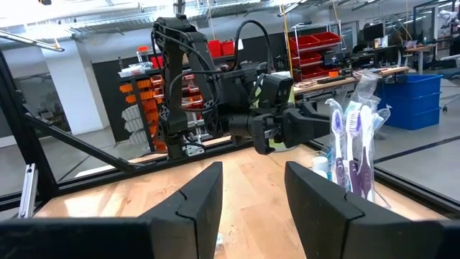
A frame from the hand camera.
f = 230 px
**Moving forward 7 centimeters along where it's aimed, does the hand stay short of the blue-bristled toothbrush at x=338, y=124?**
yes

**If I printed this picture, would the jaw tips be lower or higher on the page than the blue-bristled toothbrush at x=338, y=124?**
lower

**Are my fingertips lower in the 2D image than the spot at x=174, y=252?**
no

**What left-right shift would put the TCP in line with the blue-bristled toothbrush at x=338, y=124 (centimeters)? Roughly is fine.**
right 11 centimeters

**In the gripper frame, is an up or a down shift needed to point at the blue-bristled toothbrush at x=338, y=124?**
down

